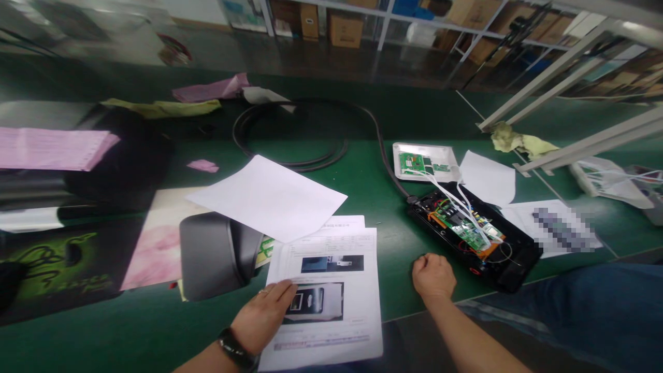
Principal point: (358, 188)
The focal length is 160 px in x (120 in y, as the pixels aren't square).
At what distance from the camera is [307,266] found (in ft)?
1.175

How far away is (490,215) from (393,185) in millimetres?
307

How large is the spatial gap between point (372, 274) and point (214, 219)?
371 millimetres

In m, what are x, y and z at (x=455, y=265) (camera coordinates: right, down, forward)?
(0.249, 0.265, 0.423)

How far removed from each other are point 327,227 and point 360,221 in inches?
3.43

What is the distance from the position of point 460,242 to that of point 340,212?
32.8cm

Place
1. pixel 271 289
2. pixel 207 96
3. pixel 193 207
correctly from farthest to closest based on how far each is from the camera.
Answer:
pixel 207 96 > pixel 193 207 > pixel 271 289

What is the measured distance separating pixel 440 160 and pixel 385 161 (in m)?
0.243

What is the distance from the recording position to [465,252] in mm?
420

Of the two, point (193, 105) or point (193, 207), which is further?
point (193, 105)

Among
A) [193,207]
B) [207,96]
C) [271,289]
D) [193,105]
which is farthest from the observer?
[207,96]

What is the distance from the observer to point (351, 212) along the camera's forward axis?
44.8cm

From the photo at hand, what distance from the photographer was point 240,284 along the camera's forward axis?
1.030ft

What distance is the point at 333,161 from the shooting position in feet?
1.753

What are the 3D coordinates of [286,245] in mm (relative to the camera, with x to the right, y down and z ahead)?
(-154, 164, 350)

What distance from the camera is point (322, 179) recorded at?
1.598 feet

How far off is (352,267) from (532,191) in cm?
72.7

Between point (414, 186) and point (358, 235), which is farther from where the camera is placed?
point (414, 186)

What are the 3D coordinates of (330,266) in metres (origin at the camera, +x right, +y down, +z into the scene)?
(-0.064, 0.234, 0.364)

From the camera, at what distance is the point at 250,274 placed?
0.328 m

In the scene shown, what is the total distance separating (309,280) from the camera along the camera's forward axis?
347 mm

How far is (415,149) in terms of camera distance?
0.620 meters
